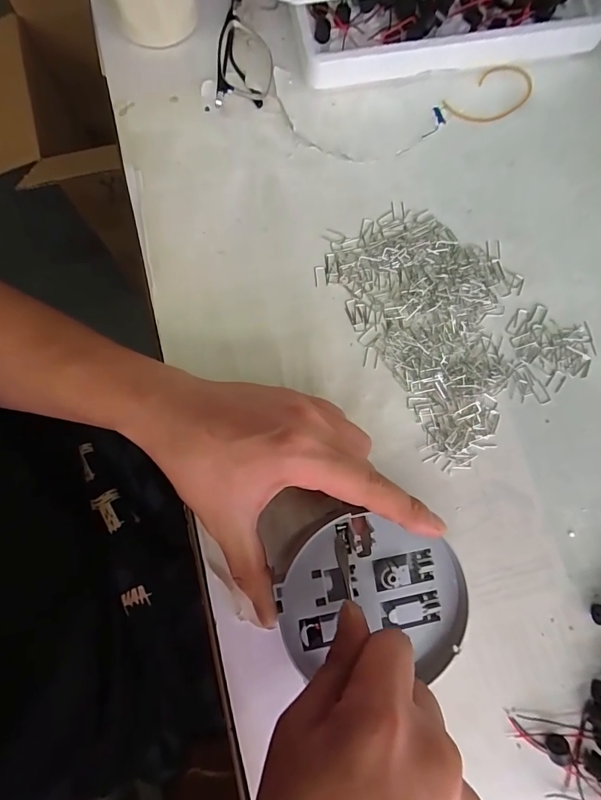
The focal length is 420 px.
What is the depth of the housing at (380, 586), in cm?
22.8
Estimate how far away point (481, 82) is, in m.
0.32
